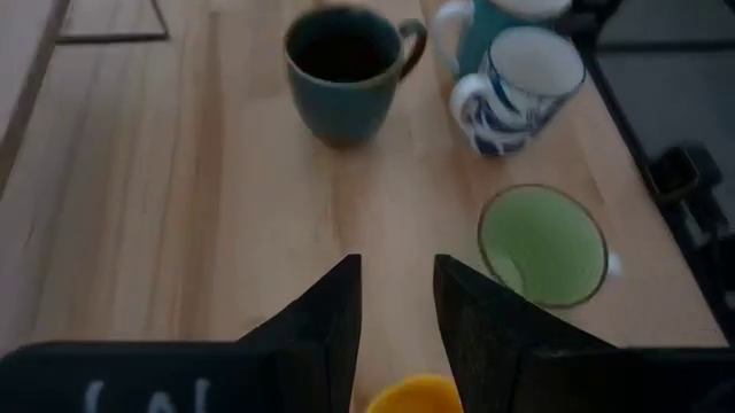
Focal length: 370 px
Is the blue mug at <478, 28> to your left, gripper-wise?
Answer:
No.
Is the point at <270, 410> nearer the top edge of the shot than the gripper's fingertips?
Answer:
No.
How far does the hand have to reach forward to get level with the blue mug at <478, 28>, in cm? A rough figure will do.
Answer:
31 centimetres.
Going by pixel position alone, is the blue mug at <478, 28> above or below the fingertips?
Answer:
Above.
